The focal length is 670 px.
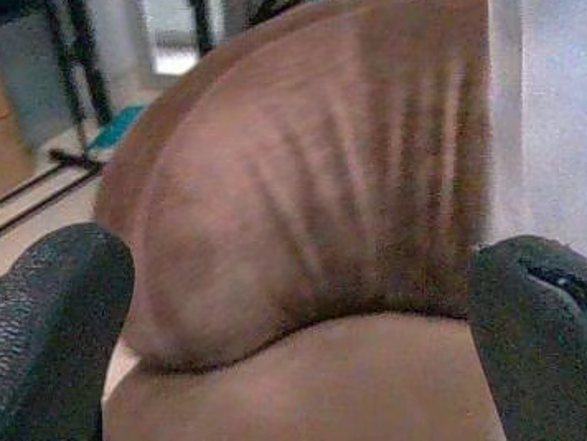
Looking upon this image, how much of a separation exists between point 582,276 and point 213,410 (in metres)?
0.647

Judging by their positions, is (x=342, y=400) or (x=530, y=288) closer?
(x=530, y=288)

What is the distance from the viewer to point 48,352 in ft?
0.221

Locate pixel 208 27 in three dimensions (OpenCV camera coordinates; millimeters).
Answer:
(-139, -316, 1099)

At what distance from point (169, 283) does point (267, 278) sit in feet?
0.389

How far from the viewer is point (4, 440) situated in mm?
59

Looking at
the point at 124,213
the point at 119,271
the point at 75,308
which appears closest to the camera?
the point at 75,308

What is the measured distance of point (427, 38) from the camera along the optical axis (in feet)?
2.408

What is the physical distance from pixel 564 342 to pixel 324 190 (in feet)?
2.223

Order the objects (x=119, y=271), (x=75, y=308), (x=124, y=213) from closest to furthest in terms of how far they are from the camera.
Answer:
(x=75, y=308) < (x=119, y=271) < (x=124, y=213)

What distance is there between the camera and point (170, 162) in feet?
2.264

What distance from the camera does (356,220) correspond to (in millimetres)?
767

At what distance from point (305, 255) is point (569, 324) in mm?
692

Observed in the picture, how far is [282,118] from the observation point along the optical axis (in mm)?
731

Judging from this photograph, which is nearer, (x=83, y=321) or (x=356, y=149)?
(x=83, y=321)

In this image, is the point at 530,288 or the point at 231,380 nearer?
the point at 530,288

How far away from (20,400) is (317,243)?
70.8 cm

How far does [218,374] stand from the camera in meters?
0.745

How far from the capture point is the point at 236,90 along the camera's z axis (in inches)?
28.56

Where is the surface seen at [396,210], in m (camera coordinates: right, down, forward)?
(0.114, -0.011, 0.760)

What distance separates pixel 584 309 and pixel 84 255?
59 millimetres

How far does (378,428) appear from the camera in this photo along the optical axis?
637 millimetres

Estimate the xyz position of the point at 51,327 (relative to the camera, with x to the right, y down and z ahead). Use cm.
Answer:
(-2.5, 1.1, 6.9)
